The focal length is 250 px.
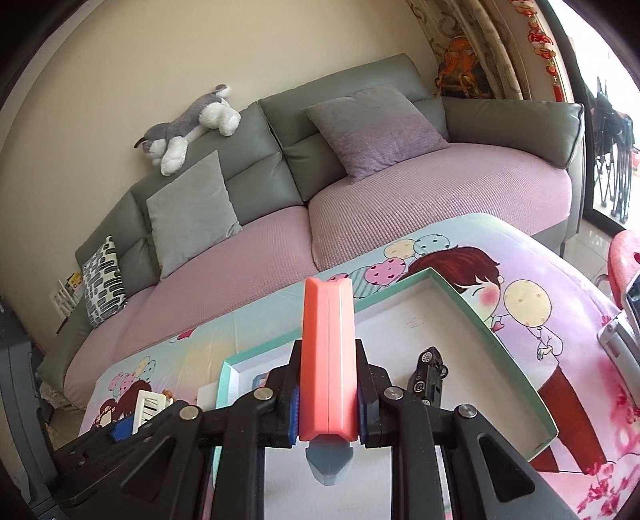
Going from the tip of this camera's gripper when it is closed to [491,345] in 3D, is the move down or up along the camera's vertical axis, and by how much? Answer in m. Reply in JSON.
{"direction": "down", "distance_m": 0.020}

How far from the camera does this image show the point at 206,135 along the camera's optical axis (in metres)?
0.864

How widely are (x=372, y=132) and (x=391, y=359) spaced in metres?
0.756

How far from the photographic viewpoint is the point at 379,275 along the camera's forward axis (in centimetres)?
34.8

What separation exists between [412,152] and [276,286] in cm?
64.2

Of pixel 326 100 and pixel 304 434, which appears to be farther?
pixel 326 100

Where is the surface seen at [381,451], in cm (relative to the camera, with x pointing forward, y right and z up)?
(17.1, 4.8, -14.5)

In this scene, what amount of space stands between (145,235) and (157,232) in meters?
0.311

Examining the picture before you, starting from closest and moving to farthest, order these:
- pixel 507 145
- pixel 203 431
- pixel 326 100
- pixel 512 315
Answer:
1. pixel 203 431
2. pixel 512 315
3. pixel 507 145
4. pixel 326 100

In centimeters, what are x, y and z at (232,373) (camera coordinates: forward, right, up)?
(29.8, -12.3, -12.2)

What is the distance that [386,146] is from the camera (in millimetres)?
710

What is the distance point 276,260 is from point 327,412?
1.677ft

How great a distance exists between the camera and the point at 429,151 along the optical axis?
71.6 cm

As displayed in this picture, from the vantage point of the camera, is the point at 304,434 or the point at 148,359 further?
the point at 148,359

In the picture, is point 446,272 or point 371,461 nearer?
point 371,461

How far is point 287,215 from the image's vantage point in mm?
827

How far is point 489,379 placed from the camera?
17.3 centimetres

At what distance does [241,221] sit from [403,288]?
31.36 inches

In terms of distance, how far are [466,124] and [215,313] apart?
108.8cm

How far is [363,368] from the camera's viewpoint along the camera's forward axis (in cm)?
9.3

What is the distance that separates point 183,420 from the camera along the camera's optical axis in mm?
61

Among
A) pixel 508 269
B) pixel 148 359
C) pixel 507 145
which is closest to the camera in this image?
pixel 508 269

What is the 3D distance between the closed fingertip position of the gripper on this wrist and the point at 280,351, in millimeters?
187

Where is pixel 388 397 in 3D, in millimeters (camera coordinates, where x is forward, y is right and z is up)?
(76, 22, -40)

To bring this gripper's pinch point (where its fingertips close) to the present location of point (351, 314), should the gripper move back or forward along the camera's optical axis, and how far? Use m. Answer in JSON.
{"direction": "back", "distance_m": 0.030}

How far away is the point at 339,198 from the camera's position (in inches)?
26.94

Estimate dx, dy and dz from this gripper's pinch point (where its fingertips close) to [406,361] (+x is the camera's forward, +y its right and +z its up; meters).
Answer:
(0.100, 0.081, -0.043)
